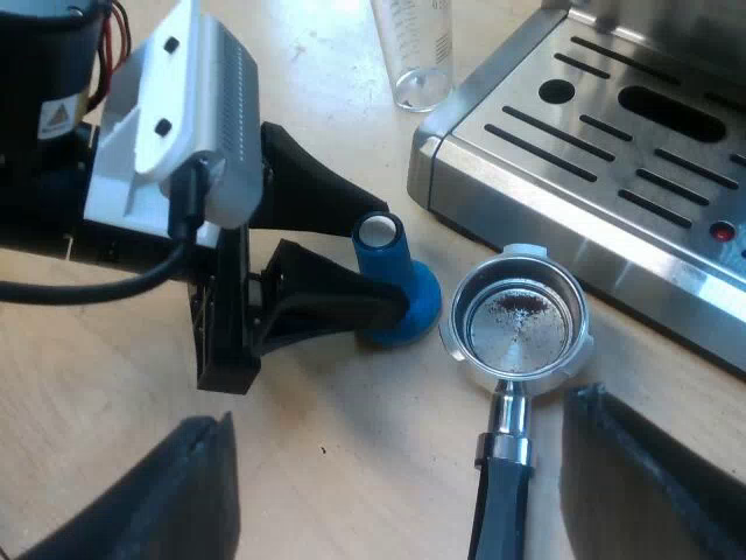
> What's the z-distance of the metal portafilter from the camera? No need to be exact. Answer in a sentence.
The camera is separated from the metal portafilter by 323mm.
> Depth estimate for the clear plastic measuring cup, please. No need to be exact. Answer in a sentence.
The clear plastic measuring cup is at a depth of 419mm.
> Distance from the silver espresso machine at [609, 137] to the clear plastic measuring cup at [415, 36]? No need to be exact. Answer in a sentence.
The distance separating the clear plastic measuring cup at [415, 36] and the silver espresso machine at [609, 137] is roughly 133mm.
